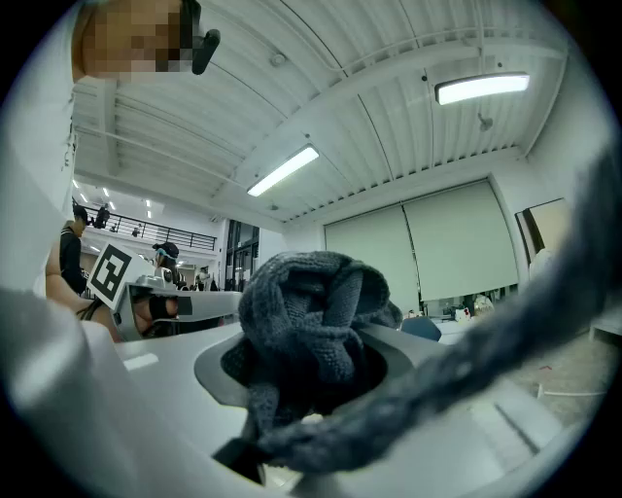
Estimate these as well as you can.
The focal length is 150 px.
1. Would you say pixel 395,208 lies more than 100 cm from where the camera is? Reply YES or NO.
YES
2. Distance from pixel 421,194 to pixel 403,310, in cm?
Approx. 216 cm
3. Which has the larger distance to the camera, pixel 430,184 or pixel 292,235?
Pixel 292,235
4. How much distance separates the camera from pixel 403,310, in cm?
Approx. 224 cm
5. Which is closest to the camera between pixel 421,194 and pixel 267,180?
Pixel 267,180
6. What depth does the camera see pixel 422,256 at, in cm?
Approx. 218 cm
